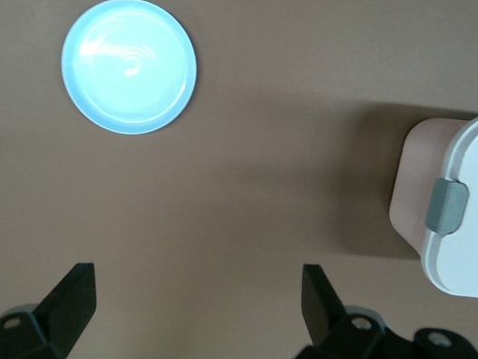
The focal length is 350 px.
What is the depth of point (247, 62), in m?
0.52
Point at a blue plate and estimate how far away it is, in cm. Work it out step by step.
Location: (129, 66)
Edge pixels: (61, 66), (196, 66)
Span in the image = 196 - 61 = 135 px
Physical span ≈ 18.7 cm
Depth = focal length * physical span / span in the image = 350 * 18.7 / 135 = 48.5 cm
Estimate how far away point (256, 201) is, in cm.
56.2
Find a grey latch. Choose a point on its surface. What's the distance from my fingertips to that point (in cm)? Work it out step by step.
Where the fingertips would meet: pixel (198, 283), depth ≈ 16.4 cm
Grey latch: pixel (449, 206), depth ≈ 41.0 cm
Ahead = object depth - fingertip depth = 41.0 - 16.4 = 24.6 cm
Right of the fingertips ≈ 27.9 cm
Down from the fingertips ≈ 0.4 cm
Straight-line distance = sqrt(ahead^2 + right^2 + down^2) = sqrt(24.6^2 + 27.9^2 + 0.4^2) = 37.2 cm
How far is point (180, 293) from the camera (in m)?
0.59
